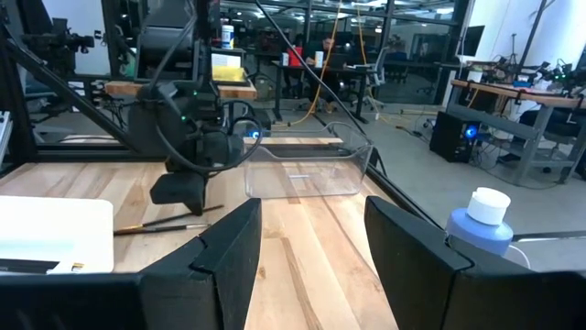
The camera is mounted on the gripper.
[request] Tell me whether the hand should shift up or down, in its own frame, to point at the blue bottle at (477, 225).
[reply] down
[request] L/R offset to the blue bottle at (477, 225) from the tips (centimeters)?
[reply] right: 15 centimeters
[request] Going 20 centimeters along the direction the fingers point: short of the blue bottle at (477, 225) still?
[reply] no
